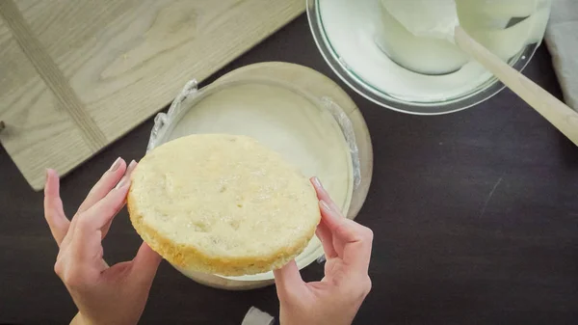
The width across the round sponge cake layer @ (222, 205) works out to 0.175 m.
